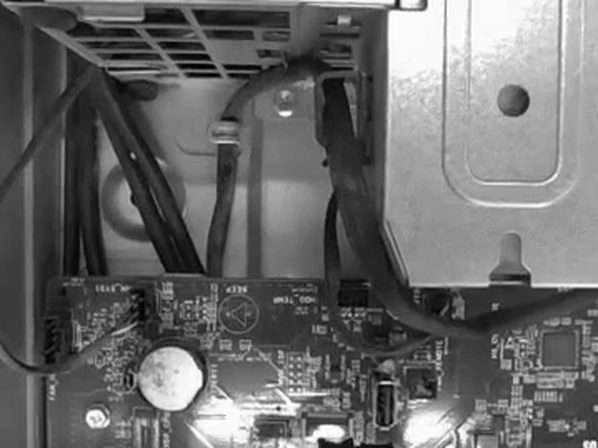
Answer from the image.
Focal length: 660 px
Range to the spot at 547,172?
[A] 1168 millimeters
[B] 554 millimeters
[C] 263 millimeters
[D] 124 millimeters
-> D
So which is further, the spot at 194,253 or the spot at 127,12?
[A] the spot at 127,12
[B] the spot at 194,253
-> B
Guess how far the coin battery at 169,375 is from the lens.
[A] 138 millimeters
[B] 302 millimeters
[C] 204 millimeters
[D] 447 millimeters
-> C
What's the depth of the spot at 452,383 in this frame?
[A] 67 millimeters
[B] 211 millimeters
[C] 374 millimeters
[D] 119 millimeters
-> B
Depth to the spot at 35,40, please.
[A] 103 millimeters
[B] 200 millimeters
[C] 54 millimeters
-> B
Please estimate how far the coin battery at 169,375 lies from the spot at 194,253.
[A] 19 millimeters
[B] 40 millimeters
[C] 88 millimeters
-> B
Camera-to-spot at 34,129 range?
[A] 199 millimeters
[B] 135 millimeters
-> A
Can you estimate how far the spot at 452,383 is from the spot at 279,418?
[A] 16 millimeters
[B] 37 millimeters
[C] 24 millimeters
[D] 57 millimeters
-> D
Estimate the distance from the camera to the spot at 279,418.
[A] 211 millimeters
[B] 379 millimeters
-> A
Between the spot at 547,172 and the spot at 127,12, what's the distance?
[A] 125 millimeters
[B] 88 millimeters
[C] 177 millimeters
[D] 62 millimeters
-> B
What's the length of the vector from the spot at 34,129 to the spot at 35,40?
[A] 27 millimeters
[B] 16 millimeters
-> A
